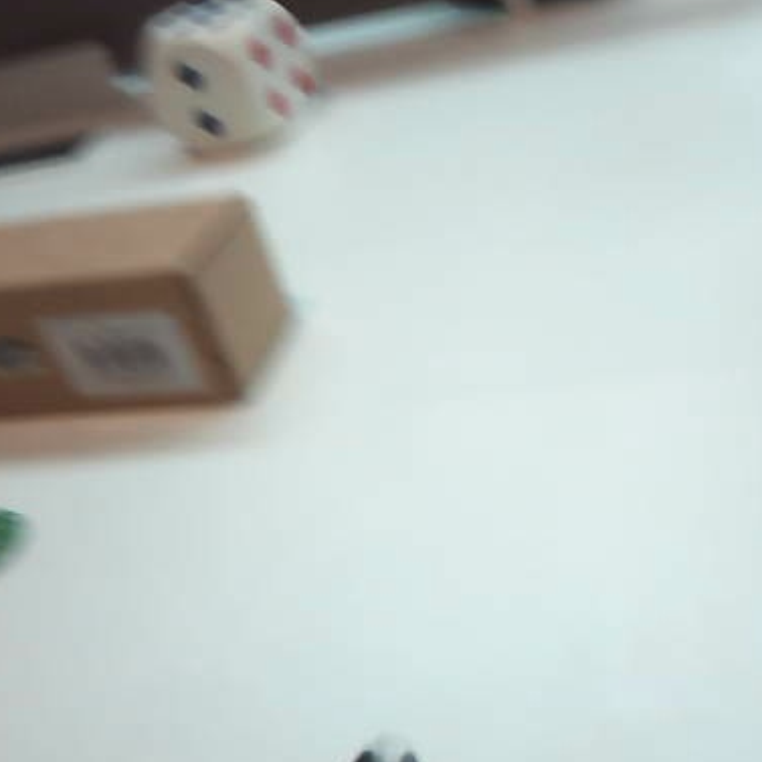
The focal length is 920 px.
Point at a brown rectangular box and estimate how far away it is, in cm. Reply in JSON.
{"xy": [144, 308], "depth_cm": 35.5}
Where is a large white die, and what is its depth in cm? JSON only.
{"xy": [225, 55], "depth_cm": 56.2}
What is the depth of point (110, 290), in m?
0.353
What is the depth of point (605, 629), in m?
0.255
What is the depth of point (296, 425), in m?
0.359
